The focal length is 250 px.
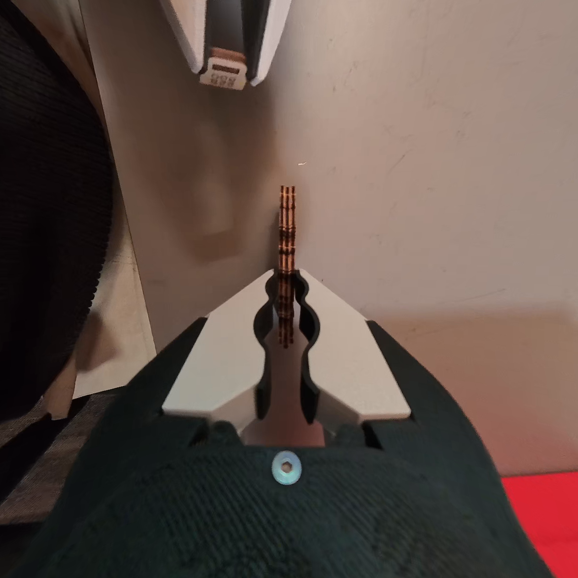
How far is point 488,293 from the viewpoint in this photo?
0.604 feet

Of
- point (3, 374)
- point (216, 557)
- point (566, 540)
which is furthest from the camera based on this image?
point (3, 374)

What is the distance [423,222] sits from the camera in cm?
17.4

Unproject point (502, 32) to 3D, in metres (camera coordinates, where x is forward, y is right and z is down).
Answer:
(0.160, 0.133, -0.160)

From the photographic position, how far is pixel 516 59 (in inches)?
6.42

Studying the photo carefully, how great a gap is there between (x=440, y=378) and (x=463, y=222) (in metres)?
0.11

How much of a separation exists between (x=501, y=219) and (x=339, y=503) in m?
0.21

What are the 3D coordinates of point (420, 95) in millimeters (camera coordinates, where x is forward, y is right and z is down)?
(163, 84, -123)

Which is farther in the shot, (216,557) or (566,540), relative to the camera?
(566,540)

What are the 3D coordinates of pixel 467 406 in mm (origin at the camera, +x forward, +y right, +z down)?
(195, 138, 91)

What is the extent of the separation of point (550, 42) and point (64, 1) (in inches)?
14.45

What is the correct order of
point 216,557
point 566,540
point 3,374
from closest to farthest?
point 216,557, point 566,540, point 3,374

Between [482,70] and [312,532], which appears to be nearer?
[312,532]

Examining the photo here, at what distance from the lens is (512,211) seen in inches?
6.96

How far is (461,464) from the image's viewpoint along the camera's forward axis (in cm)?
5.4

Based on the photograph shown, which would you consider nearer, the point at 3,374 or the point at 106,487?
the point at 106,487

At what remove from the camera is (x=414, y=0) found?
155 millimetres

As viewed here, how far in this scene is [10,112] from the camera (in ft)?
0.53

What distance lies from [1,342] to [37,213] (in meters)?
0.10

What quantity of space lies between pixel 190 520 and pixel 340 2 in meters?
0.24

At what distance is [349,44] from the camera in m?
0.16

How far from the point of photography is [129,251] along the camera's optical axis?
0.810ft

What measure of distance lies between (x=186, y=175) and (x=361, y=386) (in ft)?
0.52
